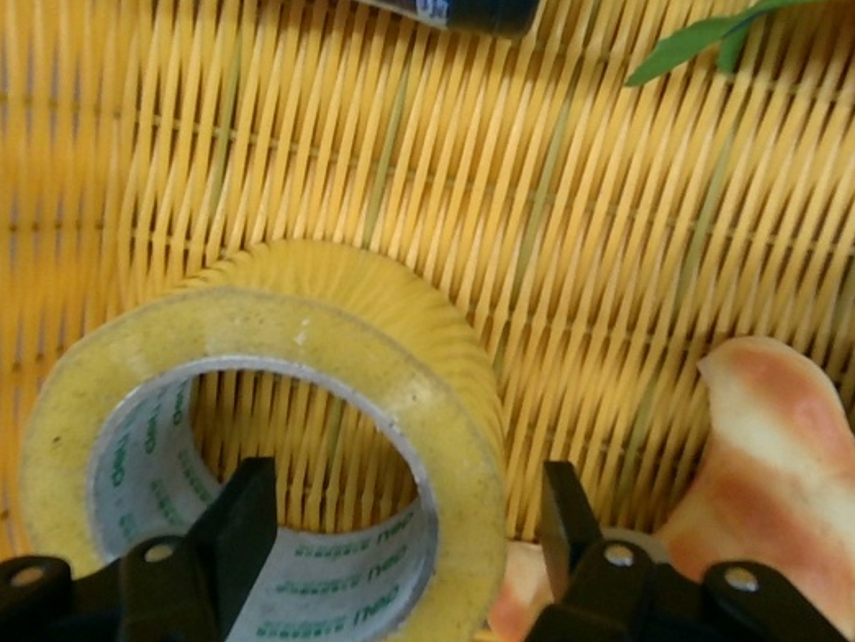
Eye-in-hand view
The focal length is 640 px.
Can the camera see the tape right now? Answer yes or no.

yes

